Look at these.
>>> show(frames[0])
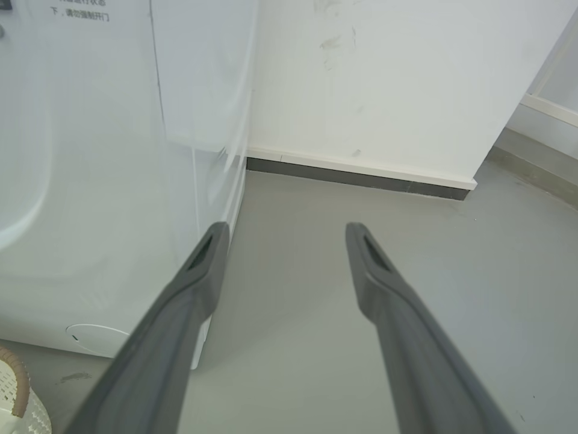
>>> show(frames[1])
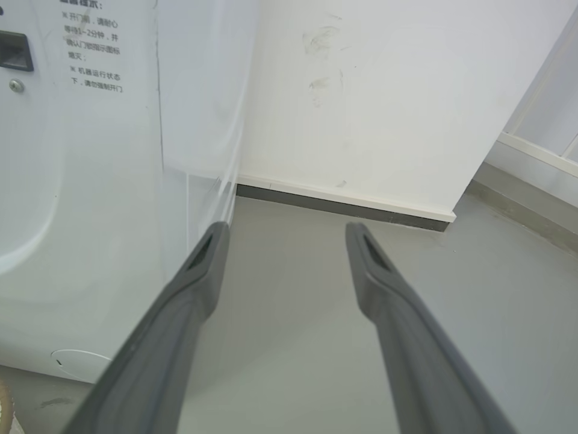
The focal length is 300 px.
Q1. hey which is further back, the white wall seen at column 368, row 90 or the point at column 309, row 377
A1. white wall seen at column 368, row 90

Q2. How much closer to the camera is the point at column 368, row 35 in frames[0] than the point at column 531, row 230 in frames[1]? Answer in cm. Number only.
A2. 43.2

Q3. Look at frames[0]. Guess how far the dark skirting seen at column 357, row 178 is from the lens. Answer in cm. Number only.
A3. 90.8

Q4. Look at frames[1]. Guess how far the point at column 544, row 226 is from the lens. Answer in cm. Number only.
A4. 110.9

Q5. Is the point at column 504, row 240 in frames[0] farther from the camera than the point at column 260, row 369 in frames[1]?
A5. yep

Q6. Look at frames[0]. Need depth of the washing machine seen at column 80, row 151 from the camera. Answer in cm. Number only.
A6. 19.6

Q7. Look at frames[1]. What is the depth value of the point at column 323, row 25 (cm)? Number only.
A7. 67.6

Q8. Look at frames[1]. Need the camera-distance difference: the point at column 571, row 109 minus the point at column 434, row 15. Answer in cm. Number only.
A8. 43.1

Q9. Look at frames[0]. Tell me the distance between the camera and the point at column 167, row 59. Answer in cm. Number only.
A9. 17.5

